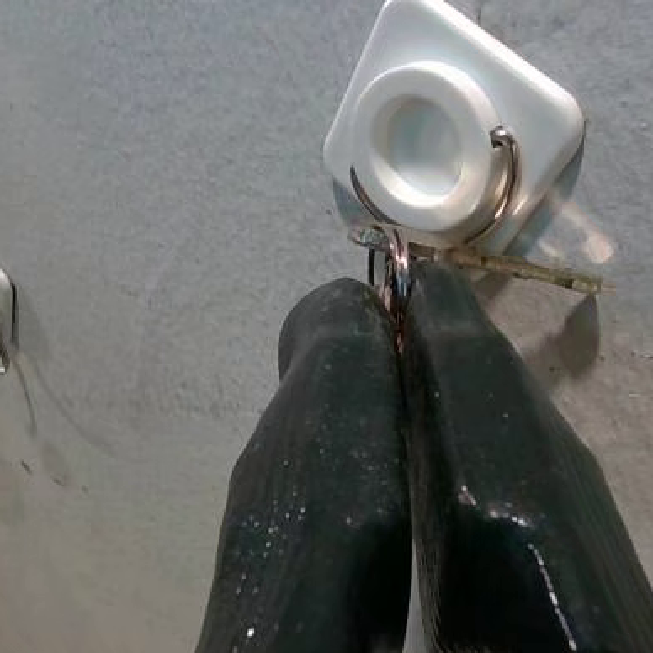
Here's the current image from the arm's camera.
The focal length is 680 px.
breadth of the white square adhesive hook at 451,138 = 43 mm
